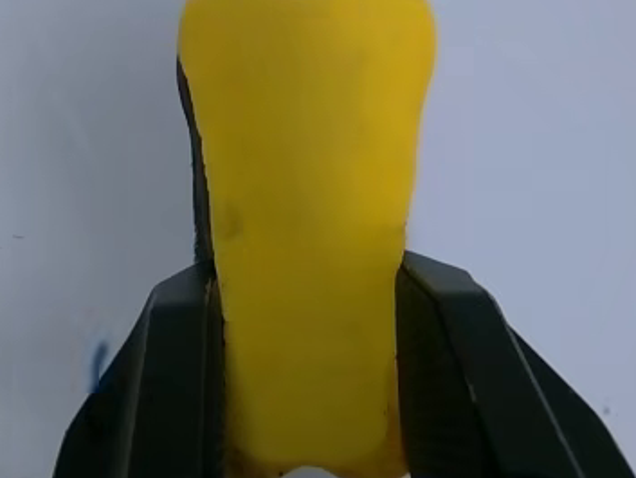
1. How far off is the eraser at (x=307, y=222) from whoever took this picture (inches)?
Looks like 4 inches.
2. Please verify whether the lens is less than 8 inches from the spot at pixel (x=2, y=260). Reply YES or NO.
YES
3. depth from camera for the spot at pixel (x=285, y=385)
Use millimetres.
The spot at pixel (x=285, y=385) sits about 89 millimetres away.
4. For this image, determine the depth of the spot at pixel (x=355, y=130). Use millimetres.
Looks like 90 millimetres.
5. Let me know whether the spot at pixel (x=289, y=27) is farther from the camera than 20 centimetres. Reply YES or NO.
NO
